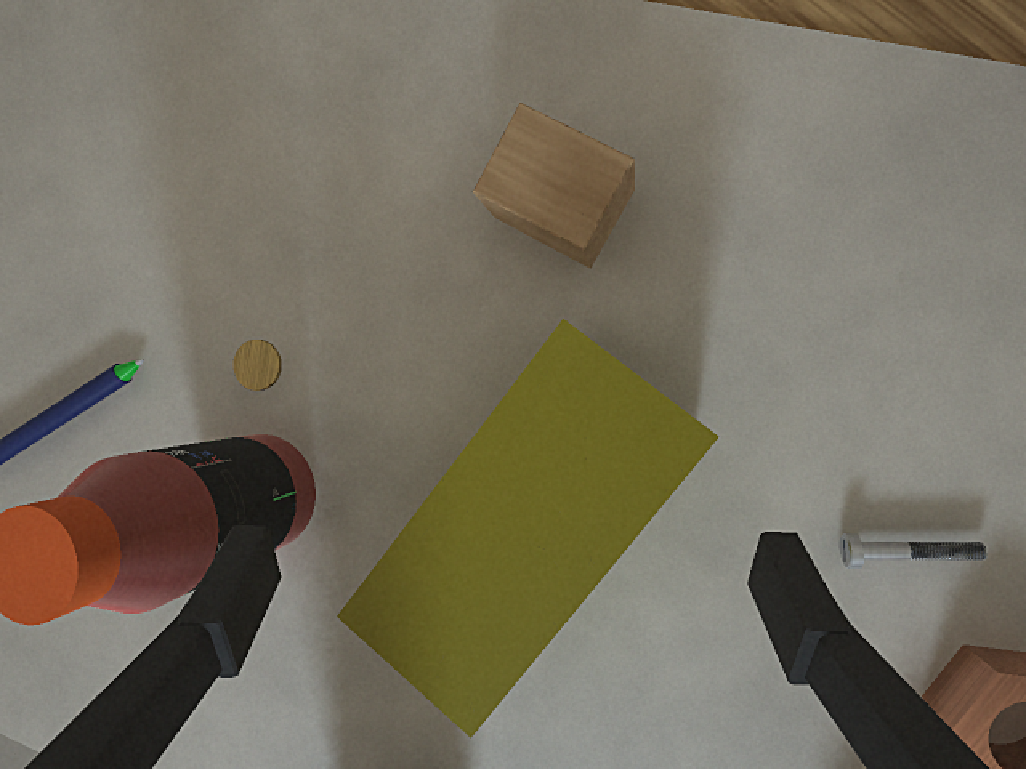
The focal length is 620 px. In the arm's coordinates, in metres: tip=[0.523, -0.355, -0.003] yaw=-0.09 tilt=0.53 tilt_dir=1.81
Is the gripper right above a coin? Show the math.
Coin: at (257, 364)
Where the gripper would land: (541, 513)
Offset right in the picture ≈ -0.125 m
Offset up in the picture ≈ 0.041 m
Picture right, in the arm's axes = (cos(yaw), sin(yaw)) = (cos(-0.09), sin(-0.09)) = (0.996, -0.090)
Picture up, in the arm's axes = (-sin(yaw), cos(yaw)) = (0.090, 0.996)
Move = offset right * picture right + offset up * picture up = -0.125 * (0.996, -0.090) + 0.041 * (0.090, 0.996) = (-0.121, 0.052) m
New position = tip + move = (0.523, -0.355) + (-0.121, 0.052) = (0.402, -0.303) m
Distance to move = sqrt((-0.121)^2 + 0.052^2) = 0.132 m
Lined up (within 0.02 m)? 0.132 >= 0.02, so no
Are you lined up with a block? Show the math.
Block: at (525, 526)
Where the gripper would land: (541, 513)
Offset right in the picture ≈ -0.005 m
Offset up in the picture ≈ -0.004 m
Picture right, in the arm's axes = (cos(yaw), sin(yaw)) = (cos(-0.09), sin(-0.09)) = (0.996, -0.090)
Picture up, in the arm's axes = (-sin(yaw), cos(yaw)) = (0.090, 0.996)
Move = offset right * picture right + offset up * picture up = -0.005 * (0.996, -0.090) + (-0.004) * (0.090, 0.996) = (-0.005, -0.004) m
New position = tip + move = (0.523, -0.355) + (-0.005, -0.004) = (0.518, -0.359) m
Distance to move = sqrt((-0.005)^2 + (-0.004)^2) = 0.006 m
Lined up (within 0.02 m)? 0.006 < 0.02, so yes
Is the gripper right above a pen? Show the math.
Pen: at (68, 409)
Where the gripper would land: (541, 513)
Offset right in the picture ≈ -0.209 m
Offset up in the picture ≈ 0.021 m
Picture right, in the arm's axes = (cos(yaw), sin(yaw)) = (cos(-0.09), sin(-0.09)) = (0.996, -0.090)
Picture up, in the arm's axes = (-sin(yaw), cos(yaw)) = (0.090, 0.996)
Move = offset right * picture right + offset up * picture up = -0.209 * (0.996, -0.090) + 0.021 * (0.090, 0.996) = (-0.206, 0.040) m
New position = tip + move = (0.523, -0.355) + (-0.206, 0.040) = (0.317, -0.315) m
Distance to move = sqrt((-0.206)^2 + 0.040^2) = 0.210 m
Lined up (within 0.02 m)? 0.210 >= 0.02, so no
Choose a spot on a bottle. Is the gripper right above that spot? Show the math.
Bottle: at (148, 526)
Where the gripper would land: (541, 513)
Offset right in the picture ≈ -0.107 m
Offset up in the picture ≈ -0.005 m
Picture right, in the arm's axes = (cos(yaw), sin(yaw)) = (cos(-0.09), sin(-0.09)) = (0.996, -0.090)
Picture up, in the arm's axes = (-sin(yaw), cos(yaw)) = (0.090, 0.996)
Move = offset right * picture right + offset up * picture up = -0.107 * (0.996, -0.090) + (-0.005) * (0.090, 0.996) = (-0.107, 0.005) m
New position = tip + move = (0.523, -0.355) + (-0.107, 0.005) = (0.416, -0.350) m
Distance to move = sqrt((-0.107)^2 + 0.005^2) = 0.107 m
Lined up (within 0.02 m)? 0.107 >= 0.02, so no
